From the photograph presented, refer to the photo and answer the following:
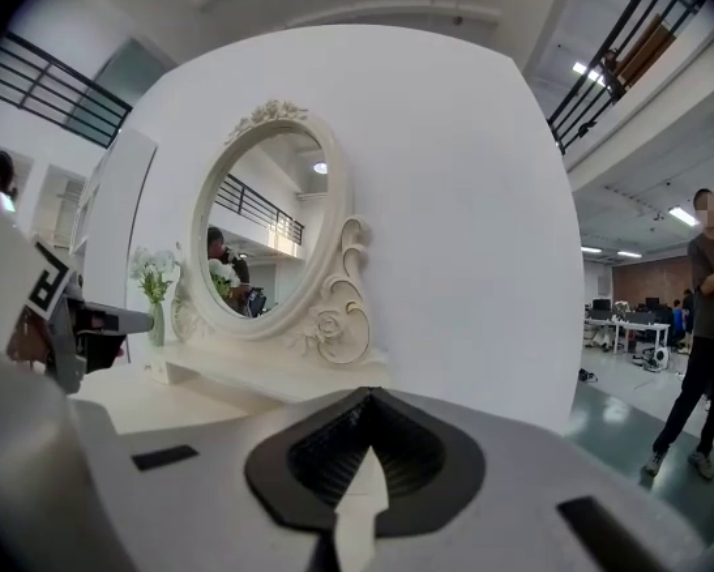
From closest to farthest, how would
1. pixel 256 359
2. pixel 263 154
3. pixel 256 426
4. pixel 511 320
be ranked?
1. pixel 256 426
2. pixel 511 320
3. pixel 256 359
4. pixel 263 154

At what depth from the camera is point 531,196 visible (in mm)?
357

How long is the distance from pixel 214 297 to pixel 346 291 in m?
0.409

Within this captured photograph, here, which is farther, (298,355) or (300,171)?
(300,171)

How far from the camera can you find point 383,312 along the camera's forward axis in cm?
39.9

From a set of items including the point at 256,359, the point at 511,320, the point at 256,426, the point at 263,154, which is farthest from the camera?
the point at 263,154

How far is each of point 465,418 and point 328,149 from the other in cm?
52.9

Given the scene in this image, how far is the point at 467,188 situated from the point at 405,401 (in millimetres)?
468

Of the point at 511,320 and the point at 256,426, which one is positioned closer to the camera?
the point at 256,426

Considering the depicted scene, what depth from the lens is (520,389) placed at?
0.331 m

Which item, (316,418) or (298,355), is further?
(298,355)

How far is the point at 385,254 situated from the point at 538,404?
0.523 meters

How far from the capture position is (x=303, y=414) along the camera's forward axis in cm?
7.5

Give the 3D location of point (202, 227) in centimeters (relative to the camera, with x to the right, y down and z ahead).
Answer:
(-49.9, -18.9, 53.7)

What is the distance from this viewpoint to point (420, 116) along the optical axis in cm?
41.2

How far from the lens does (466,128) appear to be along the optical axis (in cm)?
39.1

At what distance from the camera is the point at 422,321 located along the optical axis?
0.383 metres

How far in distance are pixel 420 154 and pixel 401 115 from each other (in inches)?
5.78

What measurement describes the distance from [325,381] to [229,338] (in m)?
0.303

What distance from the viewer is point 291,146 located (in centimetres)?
49.1

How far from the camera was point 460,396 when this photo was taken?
35.2 centimetres

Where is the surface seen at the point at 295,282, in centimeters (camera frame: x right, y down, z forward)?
(-13.5, -0.8, 42.4)

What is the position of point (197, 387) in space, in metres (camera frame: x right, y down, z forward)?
(-0.422, 0.261, 0.405)
